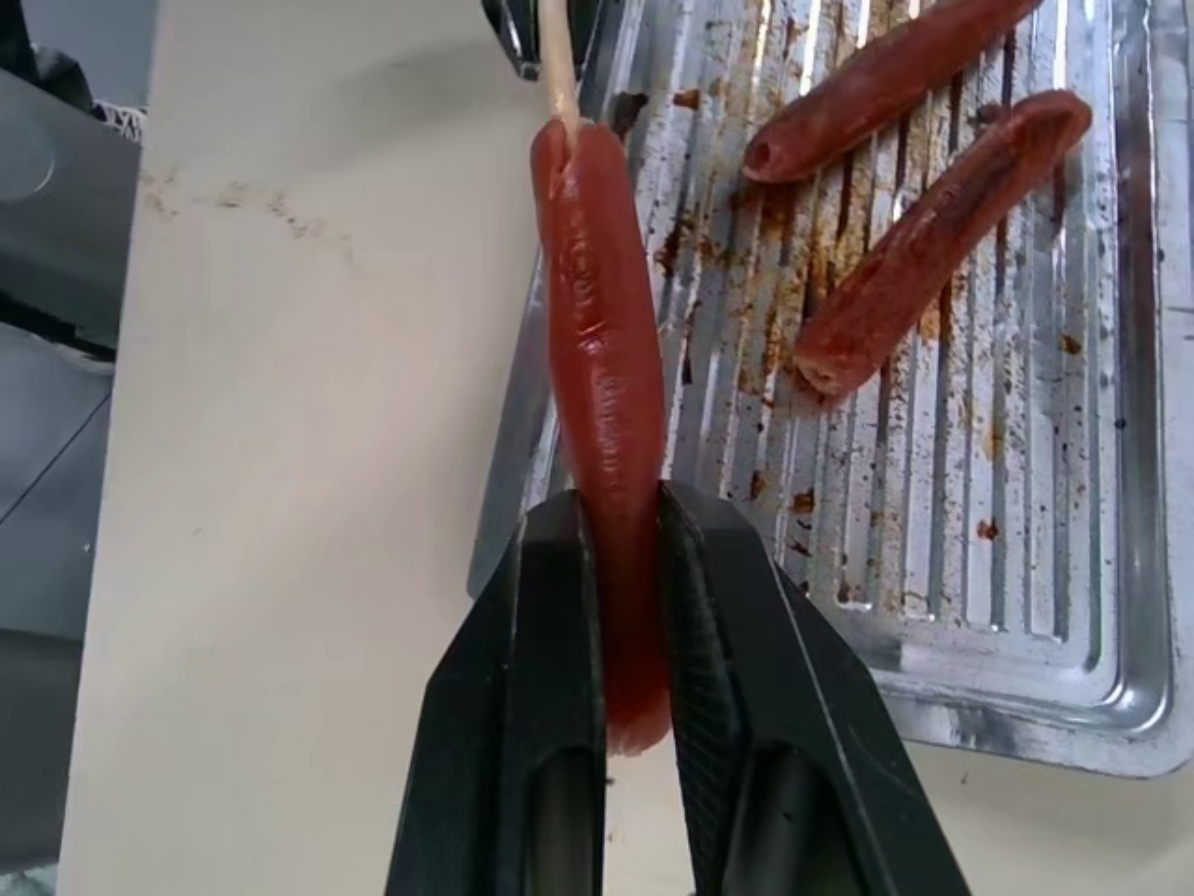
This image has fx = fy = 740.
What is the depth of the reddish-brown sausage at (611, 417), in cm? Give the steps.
Real size ≈ 8.2 cm
Edge pixels: (580, 132), (648, 746)
Size in the image = √((648 - 580)² + (746 - 132)²) = 618 px
Distance from the camera = focal length × real size / size in the image = 740 × 8.2 / 618 = 9.8 cm
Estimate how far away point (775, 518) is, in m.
0.157
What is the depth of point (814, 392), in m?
0.163
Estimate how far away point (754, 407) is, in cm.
16.2
